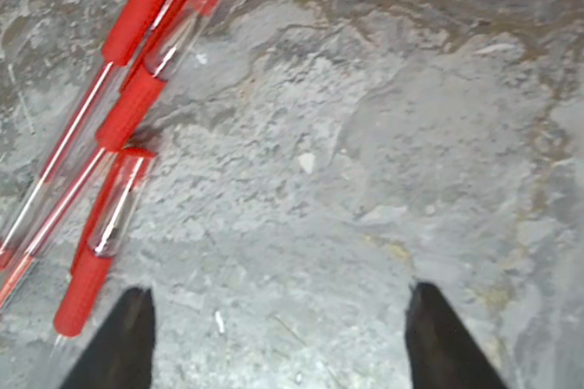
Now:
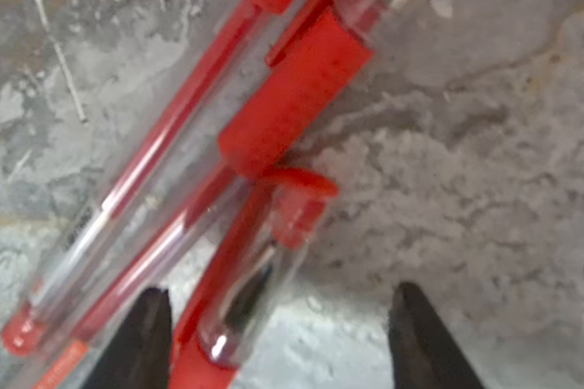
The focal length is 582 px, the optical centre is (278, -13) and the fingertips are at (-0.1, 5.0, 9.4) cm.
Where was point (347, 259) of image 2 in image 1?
[166, 197]
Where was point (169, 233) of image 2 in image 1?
[73, 189]
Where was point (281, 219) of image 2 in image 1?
[129, 174]
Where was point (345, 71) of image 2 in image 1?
[154, 93]
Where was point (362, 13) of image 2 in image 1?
[156, 63]
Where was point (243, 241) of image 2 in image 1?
[110, 188]
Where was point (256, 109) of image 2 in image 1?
[113, 117]
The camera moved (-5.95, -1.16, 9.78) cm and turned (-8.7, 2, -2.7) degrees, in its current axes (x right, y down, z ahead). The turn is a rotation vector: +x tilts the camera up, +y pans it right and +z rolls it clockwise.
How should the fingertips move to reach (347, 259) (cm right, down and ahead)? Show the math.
In image 1: (166, 197)
Lens distortion: small
Without the rotation = (166, 197) rotated by (8.7, -2, 2.7) degrees = (142, 97)
Parallax in x = 142 − 347 = -205 px
Pixels from centre = 142 − 278 = -136 px
Depth = (focal length × move right − pixels from centre × move ahead) ÷ parallax = (582 × (-5.95) − (-136) × 9.78) ÷ (-205) = (-3462.9 − (-1330.08)) ÷ (-205) = -2132.82 ÷ (-205) = 10.4 cm
Right of the camera ≈ 1.3 cm
Down from the camera ≈ 4.6 cm
From the fingertips = (right, down, depth) − fingertips = (1.3, 4.6, 10.4) − (-0.1, 5.0, 9.4) = (1.4, -0.4, 1.0) cm
If I closed now, would that point be between the fingertips? maybe
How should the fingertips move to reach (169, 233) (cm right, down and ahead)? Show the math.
In image 1: (73, 189)
Lens distortion: small
Without the rotation = (73, 189) rotated by (8.7, -2, 2.7) degrees = (51, 86)
Parallax in y = 86 − 233 = -147 px
Pixels from centre = 86 − (-13) = 99 px
Depth = (focal length × move down − pixels from centre × move ahead) ÷ parallax = (582 × (-1.16) − 99 × 9.78) ÷ (-147) = (-675.12 − 968.22) ÷ (-147) = -1643.34 ÷ (-147) = 11.2 cm
Right of the camera ≈ -2.1 cm
Down from the camera ≈ 4.4 cm
From the fingertips = (right, down, depth) − fingertips = (-2.1, 4.4, 11.2) − (-0.1, 5.0, 9.4) = (-2.0, -0.6, 1.8) cm
If I closed now, would that point be between the fingertips? no
